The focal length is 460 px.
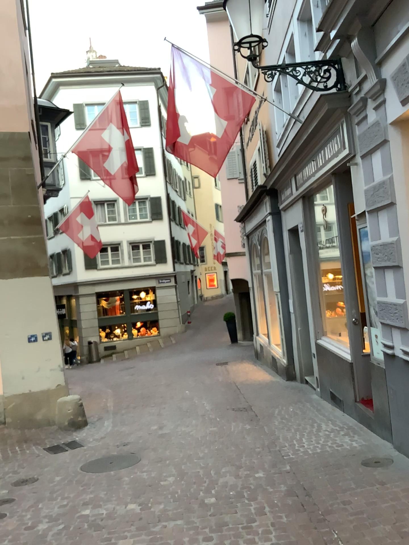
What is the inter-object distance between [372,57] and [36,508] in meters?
4.91

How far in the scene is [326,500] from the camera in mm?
3580

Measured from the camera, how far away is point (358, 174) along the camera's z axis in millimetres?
4527

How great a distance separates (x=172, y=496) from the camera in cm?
394

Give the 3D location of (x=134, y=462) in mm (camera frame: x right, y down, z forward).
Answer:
(-747, 2108, 4938)

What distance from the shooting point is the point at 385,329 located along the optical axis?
4.43 metres

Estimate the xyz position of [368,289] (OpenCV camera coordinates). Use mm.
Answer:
(1688, 235, 4684)

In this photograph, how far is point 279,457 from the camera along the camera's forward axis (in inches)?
183

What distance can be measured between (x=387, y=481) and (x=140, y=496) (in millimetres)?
2101

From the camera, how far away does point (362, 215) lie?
4488 mm

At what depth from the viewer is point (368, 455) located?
4398mm

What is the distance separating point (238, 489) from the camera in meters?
3.95

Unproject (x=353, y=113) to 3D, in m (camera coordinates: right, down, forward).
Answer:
(1.48, -1.52, 4.52)

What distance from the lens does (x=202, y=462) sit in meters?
4.73
